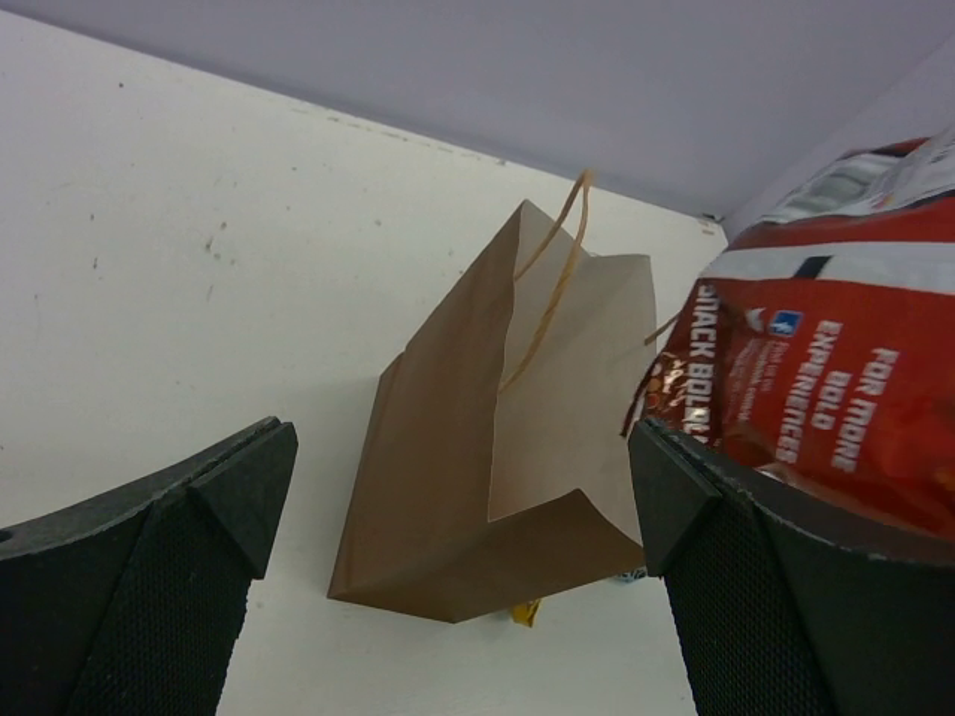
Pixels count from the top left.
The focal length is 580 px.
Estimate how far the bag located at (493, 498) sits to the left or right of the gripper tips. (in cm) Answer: 1.1 cm right.
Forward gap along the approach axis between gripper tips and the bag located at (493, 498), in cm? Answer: Approximately 4.8 cm.
